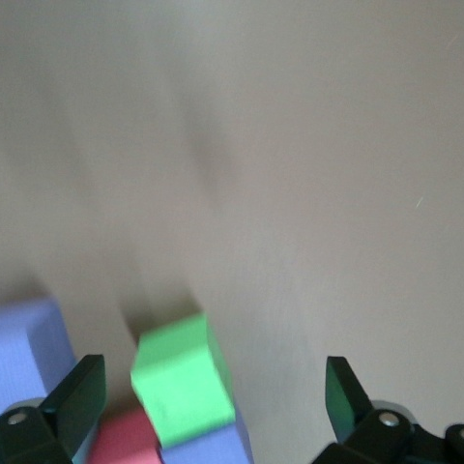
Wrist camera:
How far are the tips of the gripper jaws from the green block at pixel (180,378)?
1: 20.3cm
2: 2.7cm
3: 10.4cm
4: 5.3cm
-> 3
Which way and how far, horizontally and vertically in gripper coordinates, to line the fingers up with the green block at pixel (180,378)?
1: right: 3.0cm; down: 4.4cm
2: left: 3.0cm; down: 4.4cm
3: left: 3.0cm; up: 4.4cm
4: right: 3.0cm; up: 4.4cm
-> 2
